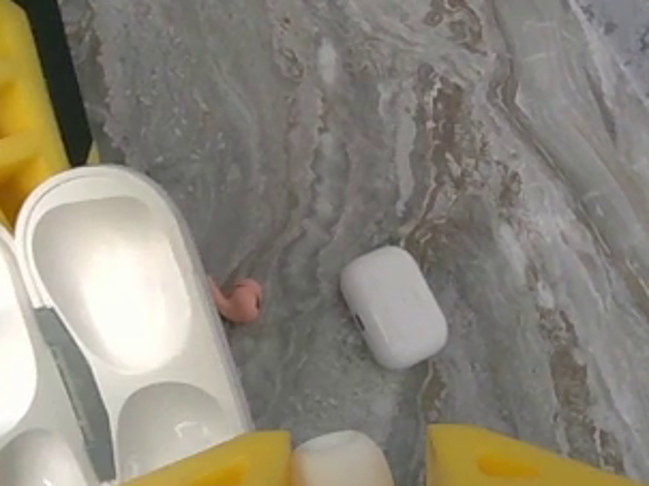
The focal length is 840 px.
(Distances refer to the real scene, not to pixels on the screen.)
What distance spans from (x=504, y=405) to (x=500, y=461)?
0.38 m

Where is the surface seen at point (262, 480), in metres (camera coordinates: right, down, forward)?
(-0.006, 0.022, 0.081)

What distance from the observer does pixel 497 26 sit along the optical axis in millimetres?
571

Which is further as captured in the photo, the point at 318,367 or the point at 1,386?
the point at 318,367

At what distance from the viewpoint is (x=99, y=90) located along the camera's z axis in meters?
0.41

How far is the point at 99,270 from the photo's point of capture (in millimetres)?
117

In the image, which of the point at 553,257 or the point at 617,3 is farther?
the point at 617,3

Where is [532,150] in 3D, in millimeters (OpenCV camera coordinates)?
(135, -60, 537)

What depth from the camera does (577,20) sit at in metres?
0.62

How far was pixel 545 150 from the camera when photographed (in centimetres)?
54.2

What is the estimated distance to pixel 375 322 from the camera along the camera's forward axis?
414 mm

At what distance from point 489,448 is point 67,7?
392 mm

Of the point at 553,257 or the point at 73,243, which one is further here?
the point at 553,257

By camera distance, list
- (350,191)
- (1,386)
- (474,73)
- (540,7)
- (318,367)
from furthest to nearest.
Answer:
(540,7), (474,73), (350,191), (318,367), (1,386)

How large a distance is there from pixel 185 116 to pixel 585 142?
0.938 feet

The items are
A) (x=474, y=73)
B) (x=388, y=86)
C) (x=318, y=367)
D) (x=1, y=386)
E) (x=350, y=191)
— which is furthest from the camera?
(x=474, y=73)

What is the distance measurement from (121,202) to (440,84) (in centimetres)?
42.9

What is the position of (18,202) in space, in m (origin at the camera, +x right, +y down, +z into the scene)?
(-0.043, -0.006, 0.120)

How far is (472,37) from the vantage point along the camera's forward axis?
0.55 m

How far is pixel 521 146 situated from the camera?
0.53 metres

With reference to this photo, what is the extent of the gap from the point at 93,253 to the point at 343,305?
31.6 cm

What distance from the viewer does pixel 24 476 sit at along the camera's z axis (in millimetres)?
115

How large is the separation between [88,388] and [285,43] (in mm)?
384
